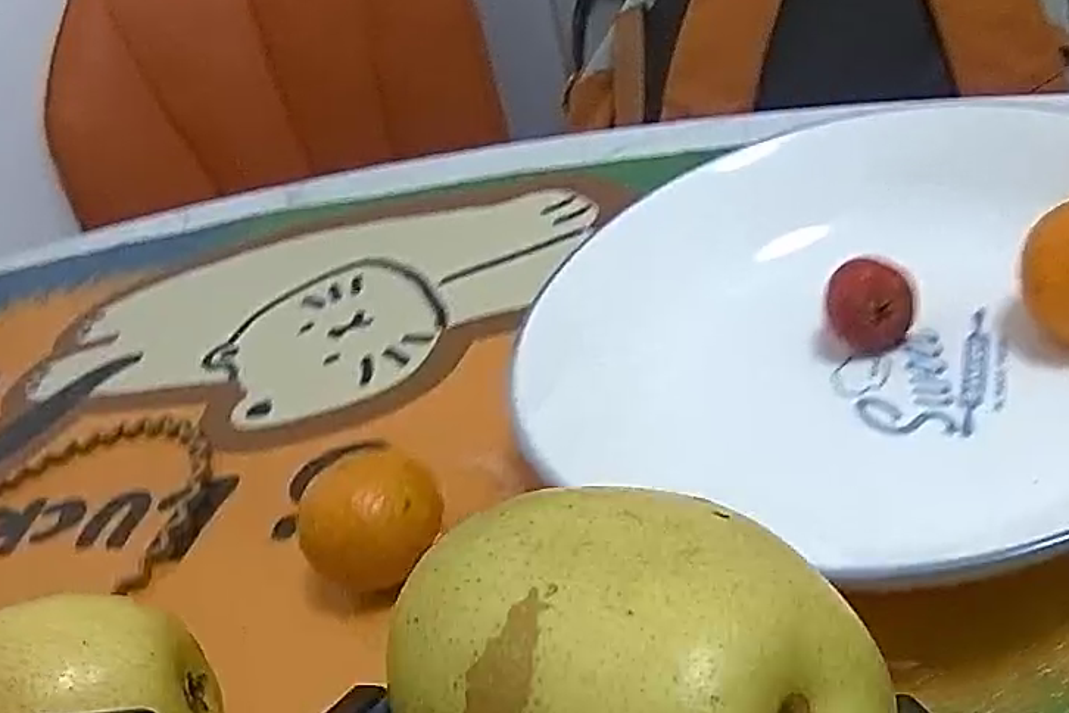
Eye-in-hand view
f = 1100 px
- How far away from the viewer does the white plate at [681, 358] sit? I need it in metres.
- 0.327 m
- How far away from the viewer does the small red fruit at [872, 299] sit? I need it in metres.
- 0.301 m
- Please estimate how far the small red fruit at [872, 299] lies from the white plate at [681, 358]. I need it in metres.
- 0.061 m
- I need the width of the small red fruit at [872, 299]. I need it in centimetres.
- 2.7 cm
